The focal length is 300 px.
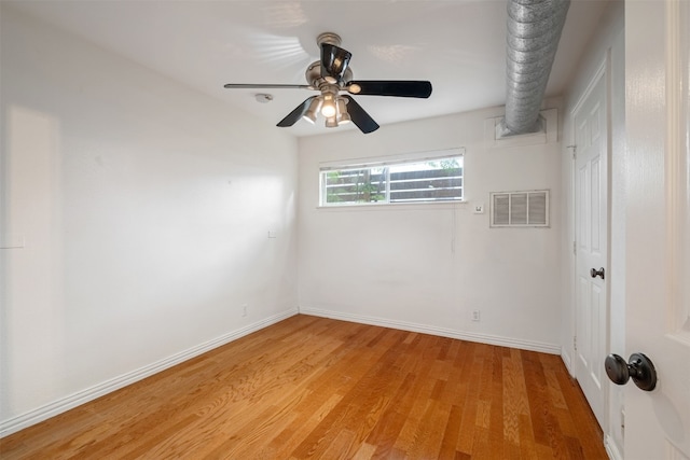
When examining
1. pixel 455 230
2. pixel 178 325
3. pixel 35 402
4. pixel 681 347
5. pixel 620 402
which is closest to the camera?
pixel 681 347

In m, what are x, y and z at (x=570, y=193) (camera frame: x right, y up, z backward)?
(1.89, 0.31, -2.48)

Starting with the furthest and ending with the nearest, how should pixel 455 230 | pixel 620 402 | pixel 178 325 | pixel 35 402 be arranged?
pixel 455 230 → pixel 178 325 → pixel 35 402 → pixel 620 402

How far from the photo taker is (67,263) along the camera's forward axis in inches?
79.5

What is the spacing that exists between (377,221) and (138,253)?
2.50 m

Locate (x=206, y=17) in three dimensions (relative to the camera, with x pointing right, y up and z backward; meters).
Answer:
(-0.87, 1.33, -1.86)

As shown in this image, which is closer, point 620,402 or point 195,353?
point 620,402

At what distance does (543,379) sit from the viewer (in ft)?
7.84

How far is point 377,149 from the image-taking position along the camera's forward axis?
3732 mm

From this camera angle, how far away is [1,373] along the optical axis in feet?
5.79

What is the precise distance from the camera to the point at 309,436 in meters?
1.76

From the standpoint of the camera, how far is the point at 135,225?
2391 mm

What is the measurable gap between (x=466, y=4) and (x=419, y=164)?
194 cm

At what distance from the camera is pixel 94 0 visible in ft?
5.70

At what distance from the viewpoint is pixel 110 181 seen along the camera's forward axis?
2242mm

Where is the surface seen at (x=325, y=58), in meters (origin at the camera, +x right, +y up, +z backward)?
(-0.12, 1.04, -1.79)

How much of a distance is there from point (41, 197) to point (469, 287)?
3671 mm

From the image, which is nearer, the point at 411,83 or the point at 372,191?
the point at 411,83

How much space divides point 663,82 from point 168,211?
300 centimetres

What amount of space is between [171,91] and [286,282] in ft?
8.27

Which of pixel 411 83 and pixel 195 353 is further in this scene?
pixel 195 353

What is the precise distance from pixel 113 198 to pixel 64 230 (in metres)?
0.37

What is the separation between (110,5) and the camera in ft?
5.82
